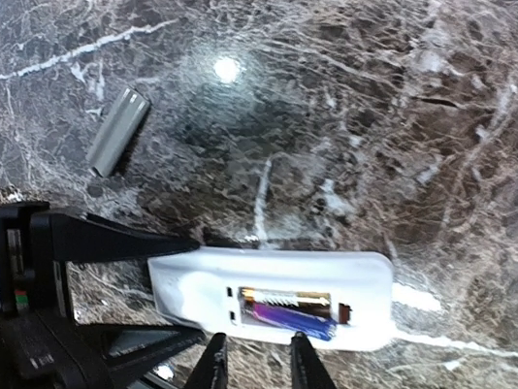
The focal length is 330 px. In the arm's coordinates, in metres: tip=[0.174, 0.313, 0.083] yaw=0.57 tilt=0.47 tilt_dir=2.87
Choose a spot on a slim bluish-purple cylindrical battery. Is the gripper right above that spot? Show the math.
Slim bluish-purple cylindrical battery: pixel (319, 327)
Spot straight below the gripper: (298, 280)
Offset right in the image ~ 0.012 m
Offset up in the image ~ -0.021 m
Image right, in the arm's axes = (cos(yaw), sin(yaw)) = (cos(0.57), sin(0.57)) = (0.842, 0.540)
Image up, in the arm's axes = (-sin(yaw), cos(yaw)) = (-0.540, 0.842)
Move = offset right * image right + offset up * image up = 0.012 * (0.842, 0.540) + (-0.021) * (-0.540, 0.842) = (0.021, -0.011) m
Goal = tip + move = (0.174, 0.313) + (0.021, -0.011) = (0.195, 0.302) m
Distance to move = sqrt(0.021**2 + (-0.011)**2) = 0.024 m
Lined up (within 0.02 m)? 0.024 >= 0.02, so no
